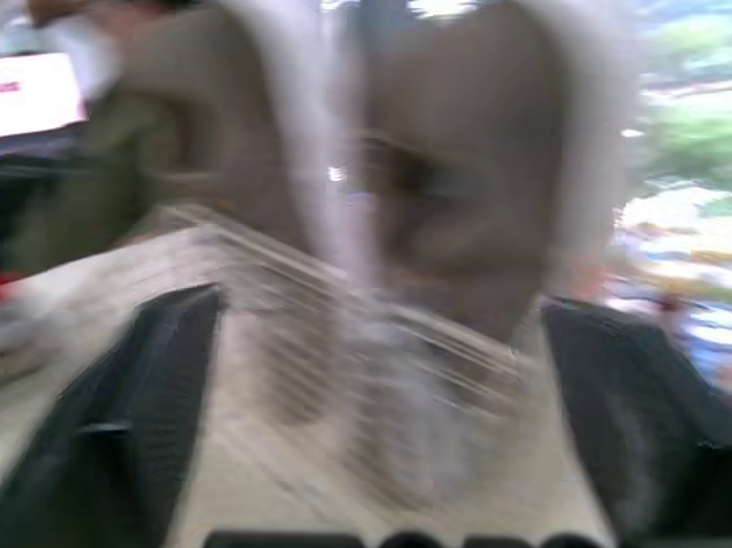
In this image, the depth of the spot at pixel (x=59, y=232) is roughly 86 centimetres.
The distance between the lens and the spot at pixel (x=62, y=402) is 6 centimetres.
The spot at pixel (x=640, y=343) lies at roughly 8 centimetres from the camera.
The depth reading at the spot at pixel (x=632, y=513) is 7 centimetres.
